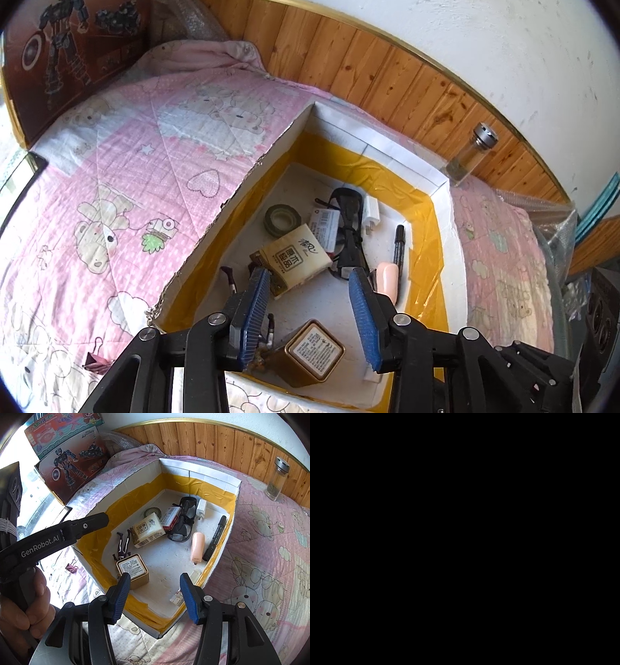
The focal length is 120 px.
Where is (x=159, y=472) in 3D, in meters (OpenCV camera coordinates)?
(0.014, -0.207, 0.298)

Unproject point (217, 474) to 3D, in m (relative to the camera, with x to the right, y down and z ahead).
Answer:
(0.138, -0.153, 0.204)

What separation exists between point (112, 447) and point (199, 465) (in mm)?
655

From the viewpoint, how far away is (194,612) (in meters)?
0.07

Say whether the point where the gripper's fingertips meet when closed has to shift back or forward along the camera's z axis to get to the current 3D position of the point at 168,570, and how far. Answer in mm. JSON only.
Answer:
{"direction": "forward", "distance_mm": 115}

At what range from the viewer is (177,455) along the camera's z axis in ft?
1.65

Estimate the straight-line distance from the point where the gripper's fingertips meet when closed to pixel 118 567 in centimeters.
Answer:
9.8

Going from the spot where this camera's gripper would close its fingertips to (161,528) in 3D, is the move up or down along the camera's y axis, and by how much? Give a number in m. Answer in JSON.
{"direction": "up", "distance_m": 0.071}

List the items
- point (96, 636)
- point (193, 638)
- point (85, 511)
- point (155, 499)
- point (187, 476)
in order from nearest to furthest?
point (96, 636)
point (193, 638)
point (187, 476)
point (155, 499)
point (85, 511)

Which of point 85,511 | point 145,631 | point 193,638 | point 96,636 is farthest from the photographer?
point 85,511

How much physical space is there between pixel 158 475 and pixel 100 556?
0.27m

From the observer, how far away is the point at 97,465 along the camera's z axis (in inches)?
22.65

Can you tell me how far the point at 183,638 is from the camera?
6.69 inches

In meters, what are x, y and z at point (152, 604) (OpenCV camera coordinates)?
(-0.005, 0.119, 0.216)

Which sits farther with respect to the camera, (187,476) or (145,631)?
(187,476)

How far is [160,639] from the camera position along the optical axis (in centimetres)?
17.5

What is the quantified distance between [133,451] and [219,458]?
45.2 centimetres

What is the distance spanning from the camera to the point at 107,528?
25.9cm

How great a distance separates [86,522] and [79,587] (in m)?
0.24

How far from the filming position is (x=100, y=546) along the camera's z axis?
0.855ft

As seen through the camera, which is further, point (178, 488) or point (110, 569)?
point (178, 488)

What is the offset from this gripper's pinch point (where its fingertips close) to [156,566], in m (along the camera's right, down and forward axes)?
(0.003, 0.010, 0.124)

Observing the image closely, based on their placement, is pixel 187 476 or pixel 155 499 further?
pixel 155 499

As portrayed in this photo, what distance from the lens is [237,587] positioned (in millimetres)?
194

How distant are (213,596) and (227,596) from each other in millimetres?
31

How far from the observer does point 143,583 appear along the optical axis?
0.739 ft

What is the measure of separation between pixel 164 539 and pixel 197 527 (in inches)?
3.51
